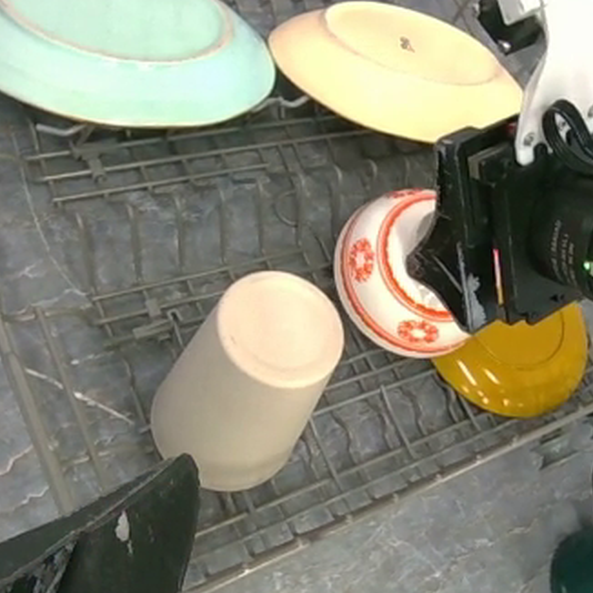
Only counting the approach direction, the orange-patterned bowl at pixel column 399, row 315 is forward of the fingertip plane by 23 cm.
Right now, the tan plate at pixel column 395, row 70 is 39 cm from the gripper tips.
